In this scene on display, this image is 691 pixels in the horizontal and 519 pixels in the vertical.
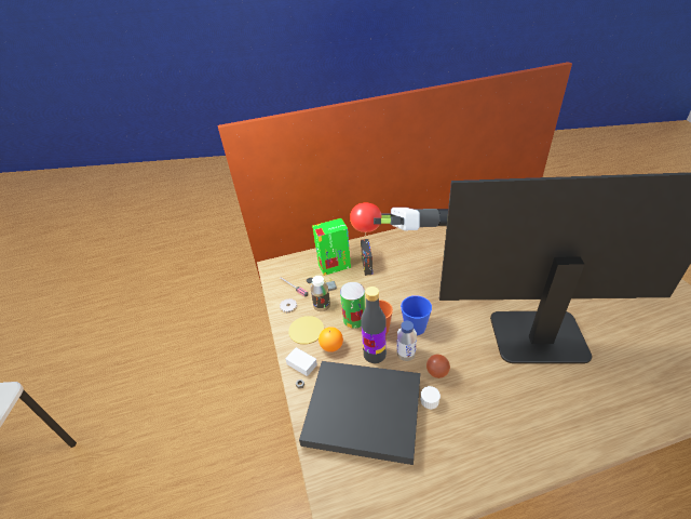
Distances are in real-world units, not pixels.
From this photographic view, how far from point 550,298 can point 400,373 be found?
39.0 centimetres

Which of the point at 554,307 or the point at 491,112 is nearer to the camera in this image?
the point at 554,307

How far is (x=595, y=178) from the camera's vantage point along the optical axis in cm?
80.5

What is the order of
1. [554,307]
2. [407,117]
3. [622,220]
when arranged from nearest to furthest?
[622,220], [554,307], [407,117]

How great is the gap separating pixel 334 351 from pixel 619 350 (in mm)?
720

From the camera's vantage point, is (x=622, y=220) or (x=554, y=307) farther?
(x=554, y=307)

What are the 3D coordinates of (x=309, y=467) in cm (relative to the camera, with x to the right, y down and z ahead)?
(-7.7, 44.1, 90.0)

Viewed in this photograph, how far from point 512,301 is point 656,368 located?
363 millimetres

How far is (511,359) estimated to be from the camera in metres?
1.06

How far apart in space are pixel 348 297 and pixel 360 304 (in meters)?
0.04

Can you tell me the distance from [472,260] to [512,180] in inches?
8.14

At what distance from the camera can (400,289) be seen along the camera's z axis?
1285 millimetres

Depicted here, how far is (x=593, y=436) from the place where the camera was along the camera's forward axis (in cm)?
90.8

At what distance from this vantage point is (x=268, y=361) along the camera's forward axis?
2.20 metres

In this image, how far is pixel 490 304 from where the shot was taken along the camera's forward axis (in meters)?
1.21

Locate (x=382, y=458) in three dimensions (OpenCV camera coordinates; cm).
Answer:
(7.9, 42.1, 89.7)

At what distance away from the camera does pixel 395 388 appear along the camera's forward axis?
1.00 metres

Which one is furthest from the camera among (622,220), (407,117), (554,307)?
(407,117)

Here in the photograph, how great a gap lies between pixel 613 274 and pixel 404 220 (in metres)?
0.49

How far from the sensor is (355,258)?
1406 mm

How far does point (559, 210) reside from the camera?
854 millimetres

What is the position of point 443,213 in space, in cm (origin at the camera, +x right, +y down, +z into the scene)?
(25.7, -12.1, 111.6)
